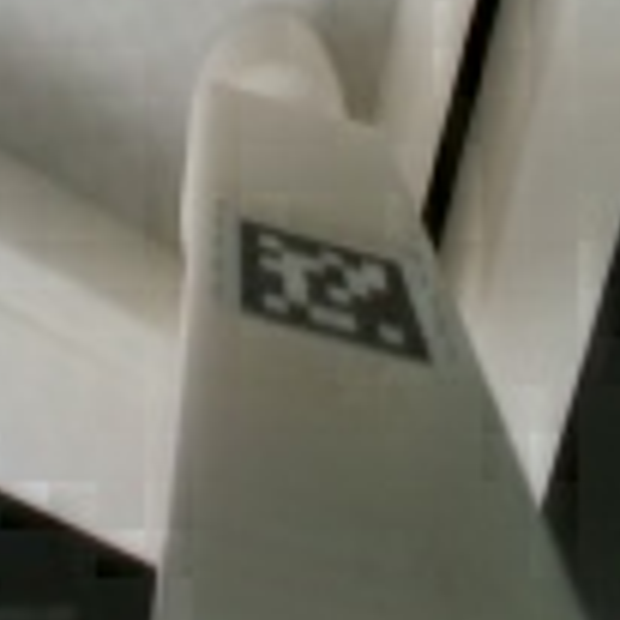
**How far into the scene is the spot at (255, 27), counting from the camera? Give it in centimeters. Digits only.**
18.8

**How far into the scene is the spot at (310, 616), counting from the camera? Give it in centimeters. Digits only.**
8.4

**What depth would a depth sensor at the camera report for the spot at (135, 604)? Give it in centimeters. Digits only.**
21.7

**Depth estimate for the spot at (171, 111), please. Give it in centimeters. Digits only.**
19.2

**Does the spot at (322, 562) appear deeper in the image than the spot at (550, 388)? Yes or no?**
No.

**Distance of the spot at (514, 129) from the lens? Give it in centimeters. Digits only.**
17.2

